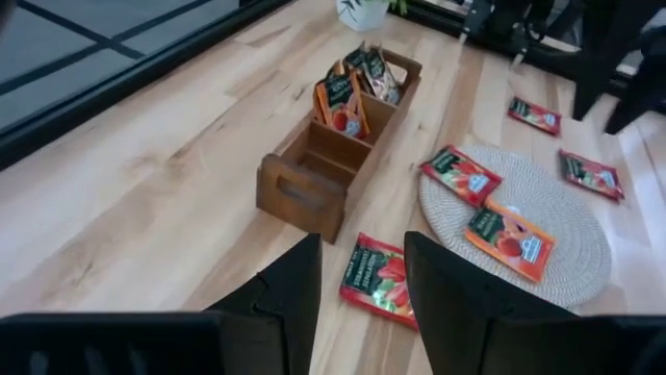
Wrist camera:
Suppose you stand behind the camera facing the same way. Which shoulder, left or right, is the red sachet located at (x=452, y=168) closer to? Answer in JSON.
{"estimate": "right"}
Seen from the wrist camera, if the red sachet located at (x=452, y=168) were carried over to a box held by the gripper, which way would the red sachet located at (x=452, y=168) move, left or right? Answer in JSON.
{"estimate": "left"}
